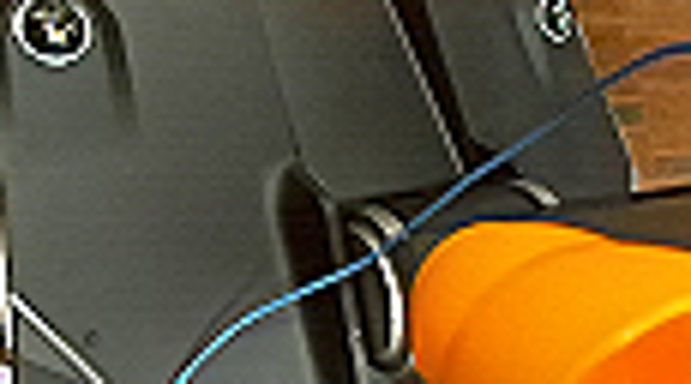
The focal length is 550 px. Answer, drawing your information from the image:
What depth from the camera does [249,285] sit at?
1.359ft

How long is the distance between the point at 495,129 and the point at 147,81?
1.134ft

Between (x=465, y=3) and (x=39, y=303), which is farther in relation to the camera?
(x=465, y=3)

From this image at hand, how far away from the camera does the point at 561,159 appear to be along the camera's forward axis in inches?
23.67

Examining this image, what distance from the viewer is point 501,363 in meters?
0.181

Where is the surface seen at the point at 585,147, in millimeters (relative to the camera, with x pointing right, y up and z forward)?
(274, 52, 622)

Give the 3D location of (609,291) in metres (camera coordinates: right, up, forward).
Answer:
(0.082, -0.031, 0.172)

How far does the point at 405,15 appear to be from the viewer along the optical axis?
1.983 ft

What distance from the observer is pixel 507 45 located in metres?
0.614

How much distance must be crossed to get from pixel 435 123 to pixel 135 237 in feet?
1.068

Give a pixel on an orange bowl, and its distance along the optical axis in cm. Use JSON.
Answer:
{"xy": [591, 327], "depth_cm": 16.4}

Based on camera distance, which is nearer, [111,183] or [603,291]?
[603,291]

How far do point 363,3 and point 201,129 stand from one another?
0.270m

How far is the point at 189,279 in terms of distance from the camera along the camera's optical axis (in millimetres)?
402

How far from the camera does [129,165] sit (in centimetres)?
41.2

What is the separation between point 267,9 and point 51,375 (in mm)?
378

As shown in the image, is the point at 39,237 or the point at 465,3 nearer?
the point at 39,237

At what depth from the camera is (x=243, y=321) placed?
0.400 metres
